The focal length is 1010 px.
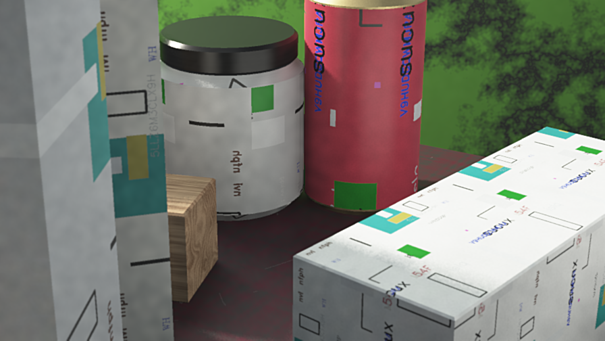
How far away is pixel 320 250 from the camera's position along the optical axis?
1.222ft

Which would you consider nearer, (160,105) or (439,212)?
(160,105)

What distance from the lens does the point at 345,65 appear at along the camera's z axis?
1.743ft

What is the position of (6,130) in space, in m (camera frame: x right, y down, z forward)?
(-0.076, -0.010, 0.260)

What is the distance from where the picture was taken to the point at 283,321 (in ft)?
1.50

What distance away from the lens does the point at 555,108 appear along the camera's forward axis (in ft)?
3.07

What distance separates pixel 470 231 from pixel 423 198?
0.04 metres

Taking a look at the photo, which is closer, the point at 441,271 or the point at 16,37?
the point at 16,37

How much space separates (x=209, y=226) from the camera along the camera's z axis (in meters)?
0.49

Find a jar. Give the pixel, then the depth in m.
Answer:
(235, 110), 0.528 m

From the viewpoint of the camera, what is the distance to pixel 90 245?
31.3 cm

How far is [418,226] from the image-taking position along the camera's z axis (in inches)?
15.43

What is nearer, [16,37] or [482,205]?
[16,37]

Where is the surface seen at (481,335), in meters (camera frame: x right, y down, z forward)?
(0.061, 0.056, 0.344)

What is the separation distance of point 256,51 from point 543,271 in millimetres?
213

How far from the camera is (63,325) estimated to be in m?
0.29

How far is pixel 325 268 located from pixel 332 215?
20.5 centimetres

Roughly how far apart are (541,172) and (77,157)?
0.741ft
